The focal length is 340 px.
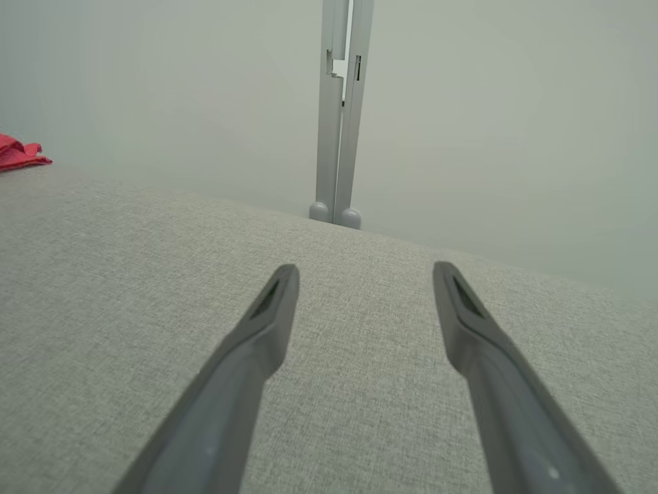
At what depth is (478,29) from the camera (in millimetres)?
449

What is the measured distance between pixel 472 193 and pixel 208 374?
570 millimetres

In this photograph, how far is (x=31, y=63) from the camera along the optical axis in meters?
0.752

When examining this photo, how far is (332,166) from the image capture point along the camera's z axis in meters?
0.629

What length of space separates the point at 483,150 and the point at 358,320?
427 millimetres

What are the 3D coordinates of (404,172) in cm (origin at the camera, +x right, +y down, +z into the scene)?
(13.3, -13.0, 58.5)

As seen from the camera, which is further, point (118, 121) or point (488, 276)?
point (118, 121)

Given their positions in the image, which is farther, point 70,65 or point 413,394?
point 70,65

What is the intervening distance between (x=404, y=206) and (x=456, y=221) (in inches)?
3.88

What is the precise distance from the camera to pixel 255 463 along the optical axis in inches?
5.79

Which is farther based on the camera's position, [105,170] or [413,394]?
[105,170]

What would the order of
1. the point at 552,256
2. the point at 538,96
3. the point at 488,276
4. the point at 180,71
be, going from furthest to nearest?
the point at 180,71
the point at 552,256
the point at 538,96
the point at 488,276

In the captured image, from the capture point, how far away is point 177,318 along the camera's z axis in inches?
8.41

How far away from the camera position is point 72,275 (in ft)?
0.793

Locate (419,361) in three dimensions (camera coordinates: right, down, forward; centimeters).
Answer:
(5.4, 6.8, 19.7)

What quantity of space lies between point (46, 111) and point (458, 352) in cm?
105.8

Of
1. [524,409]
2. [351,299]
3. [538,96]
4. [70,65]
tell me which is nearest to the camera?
[524,409]

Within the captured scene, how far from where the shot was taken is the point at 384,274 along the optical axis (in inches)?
10.77

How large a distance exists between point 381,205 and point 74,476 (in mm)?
560

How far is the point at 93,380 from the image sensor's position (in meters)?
0.175

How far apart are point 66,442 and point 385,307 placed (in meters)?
0.181

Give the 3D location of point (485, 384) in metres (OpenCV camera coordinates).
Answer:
(0.032, 0.029, 0.068)

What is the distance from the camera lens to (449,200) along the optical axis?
1.901ft
